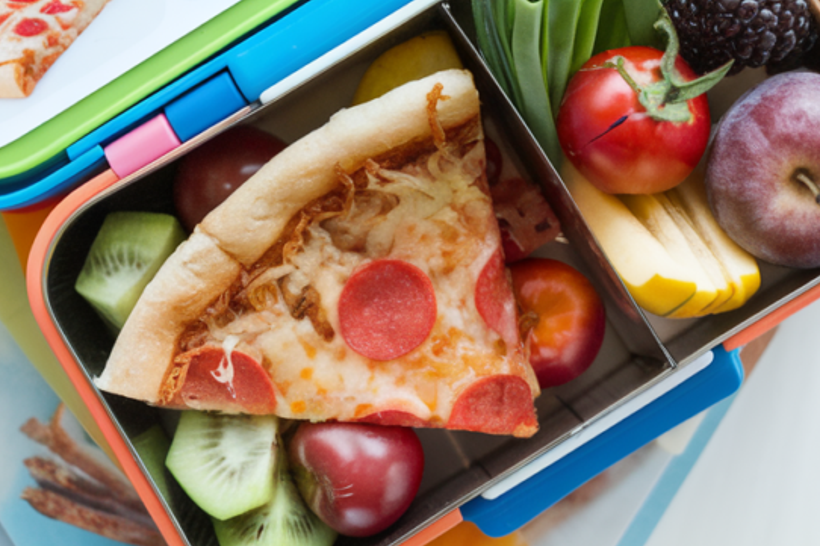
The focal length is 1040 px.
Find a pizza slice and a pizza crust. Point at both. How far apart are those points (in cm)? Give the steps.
Pizza slice: at (345, 283), depth ~ 24.1 cm
Pizza crust: at (270, 221), depth ~ 23.6 cm
Difference across the image ~ 2.2 cm
Depth difference = 24.1 - 23.6 = 0.5 cm
Total distance = sqrt(difference across the image**2 + depth difference**2) = sqrt(2.2**2 + 0.5**2) = 2.3 cm
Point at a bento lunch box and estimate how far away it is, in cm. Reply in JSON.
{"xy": [572, 410], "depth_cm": 25.5}
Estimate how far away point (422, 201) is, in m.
0.242
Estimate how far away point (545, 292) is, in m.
0.251
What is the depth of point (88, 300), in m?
0.244
